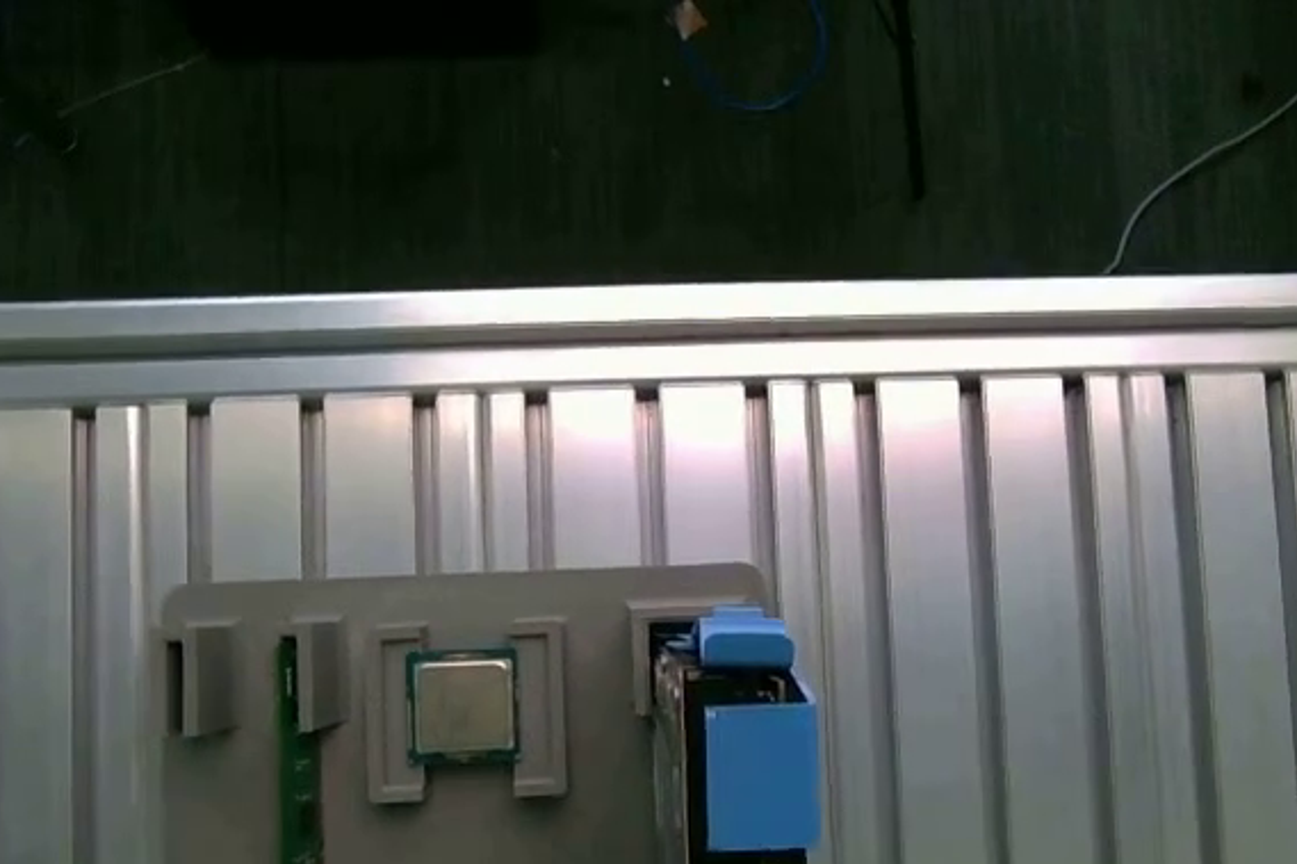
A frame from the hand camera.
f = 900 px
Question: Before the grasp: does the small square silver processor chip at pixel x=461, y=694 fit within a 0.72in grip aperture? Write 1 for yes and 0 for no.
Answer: 0

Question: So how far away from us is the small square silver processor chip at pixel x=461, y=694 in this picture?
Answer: 289mm

